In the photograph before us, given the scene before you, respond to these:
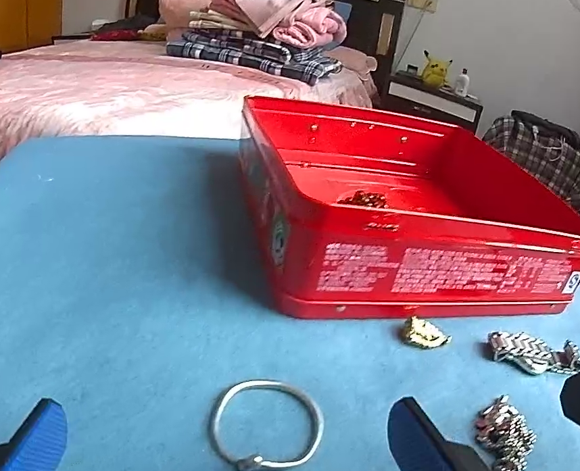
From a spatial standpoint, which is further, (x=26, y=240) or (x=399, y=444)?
(x=26, y=240)

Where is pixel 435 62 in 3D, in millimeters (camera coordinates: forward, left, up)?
(1883, -743, 877)

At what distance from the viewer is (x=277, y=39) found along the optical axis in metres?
1.303

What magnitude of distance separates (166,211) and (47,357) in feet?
0.511

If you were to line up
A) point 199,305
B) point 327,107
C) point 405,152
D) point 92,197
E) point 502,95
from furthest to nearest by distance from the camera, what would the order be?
point 502,95 → point 405,152 → point 327,107 → point 92,197 → point 199,305

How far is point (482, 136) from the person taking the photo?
7.288ft

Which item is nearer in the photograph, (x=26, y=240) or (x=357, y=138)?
(x=26, y=240)

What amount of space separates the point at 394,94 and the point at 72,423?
209.1 centimetres

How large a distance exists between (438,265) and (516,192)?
19.4 centimetres

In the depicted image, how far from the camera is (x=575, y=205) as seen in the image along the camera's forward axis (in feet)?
6.182

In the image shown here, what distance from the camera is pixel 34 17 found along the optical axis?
2664mm

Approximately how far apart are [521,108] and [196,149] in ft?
7.508

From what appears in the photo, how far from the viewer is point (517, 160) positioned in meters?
1.944

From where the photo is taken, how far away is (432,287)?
22.7 cm

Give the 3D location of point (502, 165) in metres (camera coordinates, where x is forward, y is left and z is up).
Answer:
(0.368, -0.209, 0.073)

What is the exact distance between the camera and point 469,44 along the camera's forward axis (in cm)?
205.2

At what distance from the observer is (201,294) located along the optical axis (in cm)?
22.3

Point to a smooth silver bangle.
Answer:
(267, 426)
